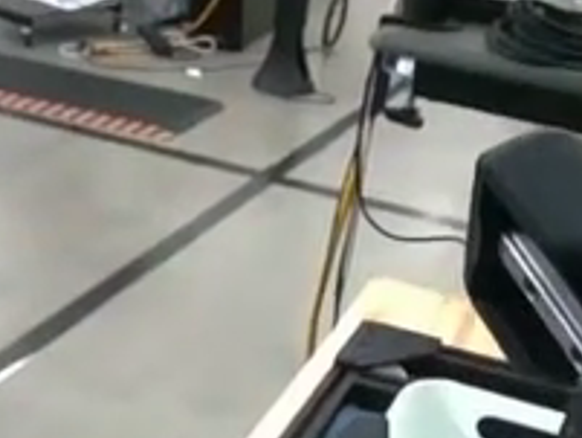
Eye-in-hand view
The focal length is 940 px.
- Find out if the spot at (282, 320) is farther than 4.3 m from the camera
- No
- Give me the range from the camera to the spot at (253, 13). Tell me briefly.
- 4.12 m from the camera.
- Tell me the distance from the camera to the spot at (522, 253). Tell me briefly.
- Approximately 0.20 m.
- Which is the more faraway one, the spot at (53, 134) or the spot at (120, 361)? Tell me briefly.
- The more distant is the spot at (53, 134).
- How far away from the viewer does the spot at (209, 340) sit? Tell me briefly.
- Around 2.16 m.
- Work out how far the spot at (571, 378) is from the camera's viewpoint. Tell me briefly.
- It's roughly 0.20 m from the lens.
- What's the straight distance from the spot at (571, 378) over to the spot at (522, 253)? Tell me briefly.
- It comes to 0.03 m.
